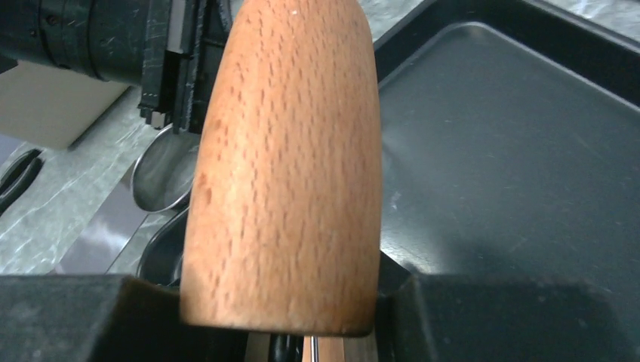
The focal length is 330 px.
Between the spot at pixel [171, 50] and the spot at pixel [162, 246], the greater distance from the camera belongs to the spot at pixel [162, 246].
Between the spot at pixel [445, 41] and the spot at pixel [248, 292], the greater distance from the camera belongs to the spot at pixel [445, 41].
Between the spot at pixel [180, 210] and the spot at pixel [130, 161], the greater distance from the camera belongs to the spot at pixel [130, 161].
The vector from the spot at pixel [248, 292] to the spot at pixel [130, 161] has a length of 37.2 cm.
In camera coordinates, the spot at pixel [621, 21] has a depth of 20.0 cm.
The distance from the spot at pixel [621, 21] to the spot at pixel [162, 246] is 35.2 cm.
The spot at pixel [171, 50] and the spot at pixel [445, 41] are 19.0 cm apart.
